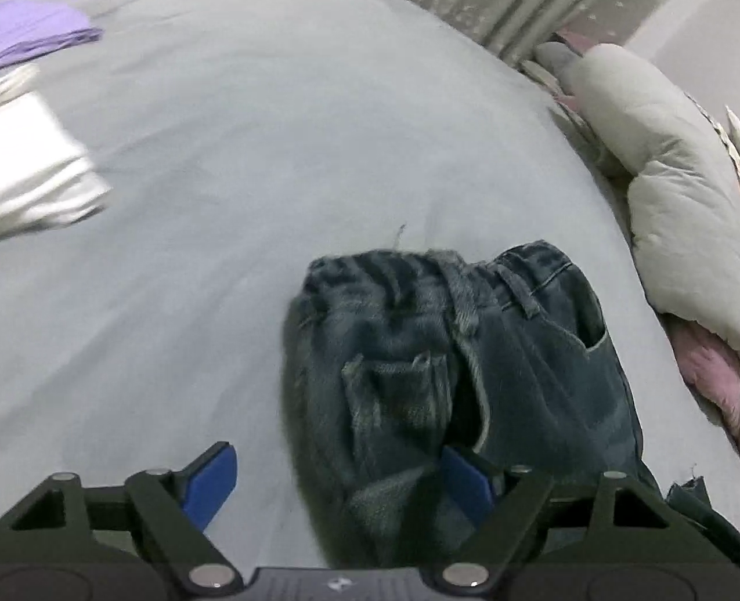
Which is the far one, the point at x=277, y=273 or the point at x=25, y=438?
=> point at x=277, y=273
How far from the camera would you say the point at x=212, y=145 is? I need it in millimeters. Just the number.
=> 255
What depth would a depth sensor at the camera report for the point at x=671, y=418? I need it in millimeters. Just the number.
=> 414
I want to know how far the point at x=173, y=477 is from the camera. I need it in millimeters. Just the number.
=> 93
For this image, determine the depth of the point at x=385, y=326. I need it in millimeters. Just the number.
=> 171
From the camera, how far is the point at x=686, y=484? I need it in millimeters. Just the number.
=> 353
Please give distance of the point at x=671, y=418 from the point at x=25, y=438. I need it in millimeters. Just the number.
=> 584
